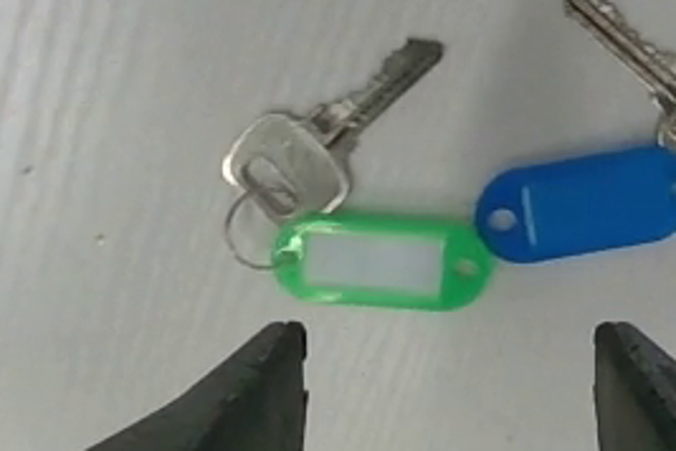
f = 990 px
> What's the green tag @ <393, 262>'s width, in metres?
About 0.021 metres, judging by the image.
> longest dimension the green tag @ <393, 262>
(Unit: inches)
About 1.9 inches, I think.
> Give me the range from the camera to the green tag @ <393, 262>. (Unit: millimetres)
Roughly 218 millimetres.
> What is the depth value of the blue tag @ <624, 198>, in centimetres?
That's 21.4 centimetres.
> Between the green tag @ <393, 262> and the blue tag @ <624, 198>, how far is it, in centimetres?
Around 5.2 centimetres, point to point.
